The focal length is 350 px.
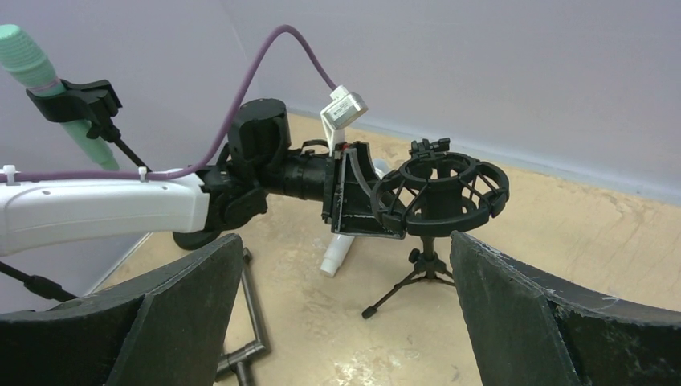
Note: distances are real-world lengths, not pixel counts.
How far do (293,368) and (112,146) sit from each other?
21.33 inches

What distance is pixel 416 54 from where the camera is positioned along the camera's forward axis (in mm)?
601

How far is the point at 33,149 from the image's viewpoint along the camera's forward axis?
1.887 ft

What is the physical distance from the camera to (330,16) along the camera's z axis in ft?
2.094

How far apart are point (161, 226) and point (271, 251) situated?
0.917ft

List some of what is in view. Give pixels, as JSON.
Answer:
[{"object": "ring-shaped shock mount", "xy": [440, 197]}]

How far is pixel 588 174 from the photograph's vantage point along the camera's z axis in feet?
1.888

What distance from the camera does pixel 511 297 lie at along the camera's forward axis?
96mm

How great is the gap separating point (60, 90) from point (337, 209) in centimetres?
39.7

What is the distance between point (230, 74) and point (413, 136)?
0.468 meters

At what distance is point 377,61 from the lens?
65.7 centimetres

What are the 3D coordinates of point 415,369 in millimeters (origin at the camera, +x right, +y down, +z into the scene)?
(89, 223, 451)

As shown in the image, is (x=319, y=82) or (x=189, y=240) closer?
(x=189, y=240)

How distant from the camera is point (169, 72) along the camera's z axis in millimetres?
719

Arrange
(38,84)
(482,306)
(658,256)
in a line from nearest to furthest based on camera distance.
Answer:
(482,306) < (38,84) < (658,256)

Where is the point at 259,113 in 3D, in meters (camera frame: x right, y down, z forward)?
(-0.098, -0.094, 0.391)

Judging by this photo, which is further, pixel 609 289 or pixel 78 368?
pixel 609 289

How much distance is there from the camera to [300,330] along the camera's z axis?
0.520m
